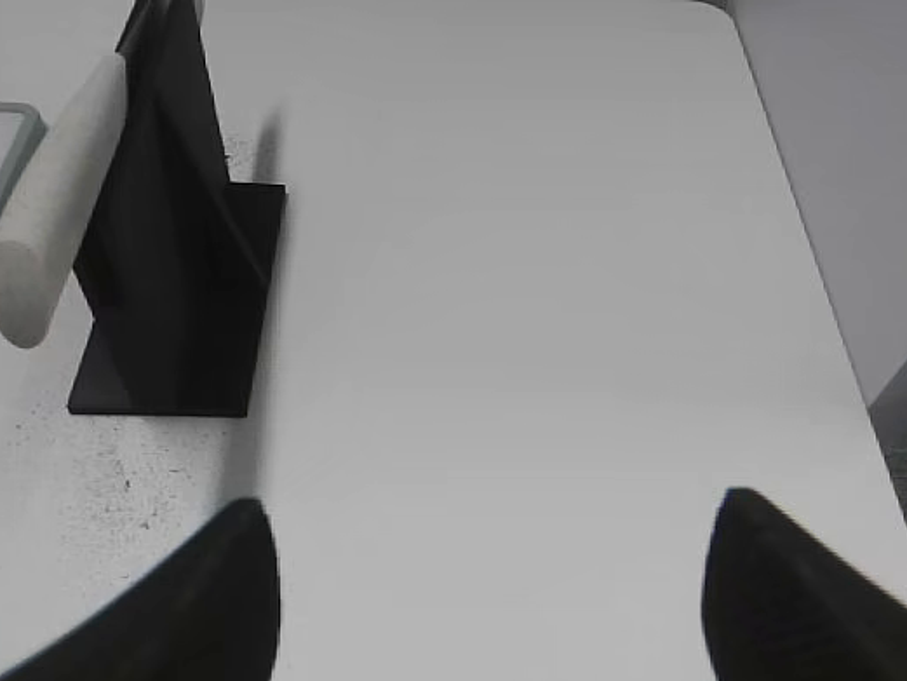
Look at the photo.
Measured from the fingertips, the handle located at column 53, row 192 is 8.6 inches away.
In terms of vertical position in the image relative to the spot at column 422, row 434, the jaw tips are further down.
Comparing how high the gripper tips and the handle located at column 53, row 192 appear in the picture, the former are lower.
